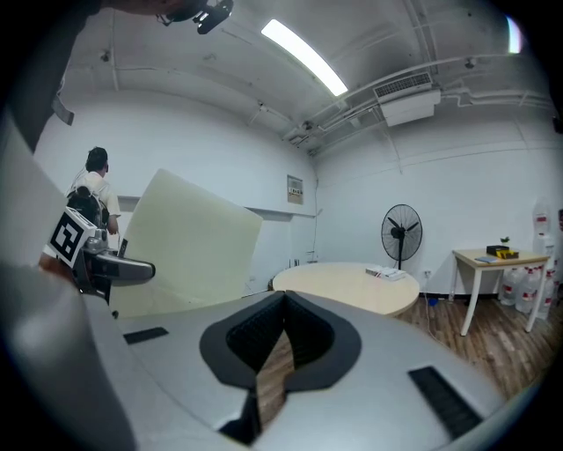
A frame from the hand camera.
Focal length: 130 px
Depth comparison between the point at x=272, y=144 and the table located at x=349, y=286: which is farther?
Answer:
the point at x=272, y=144
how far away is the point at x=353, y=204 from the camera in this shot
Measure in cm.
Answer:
roughly 234.9 cm
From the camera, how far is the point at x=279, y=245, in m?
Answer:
roughly 2.414 m
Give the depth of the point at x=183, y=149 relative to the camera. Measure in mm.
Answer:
roughly 1339 mm
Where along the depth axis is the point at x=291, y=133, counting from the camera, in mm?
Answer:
roughly 2237 mm
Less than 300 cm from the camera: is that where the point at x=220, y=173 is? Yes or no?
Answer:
yes
